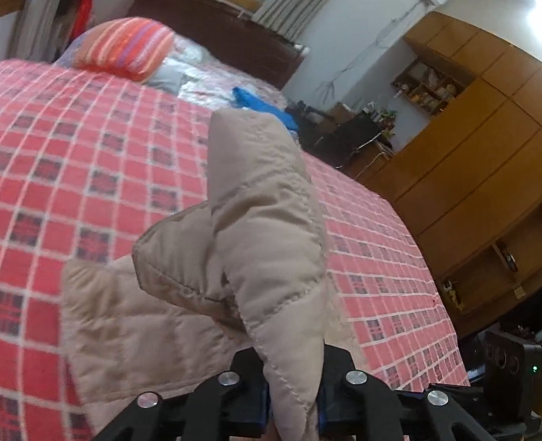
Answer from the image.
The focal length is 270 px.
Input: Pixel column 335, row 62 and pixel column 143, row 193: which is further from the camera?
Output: It's pixel column 335, row 62.
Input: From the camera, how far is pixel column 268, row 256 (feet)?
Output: The depth is 0.3 feet.
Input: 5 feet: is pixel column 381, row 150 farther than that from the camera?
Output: yes
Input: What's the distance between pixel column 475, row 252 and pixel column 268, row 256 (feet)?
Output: Just about 5.7 feet.
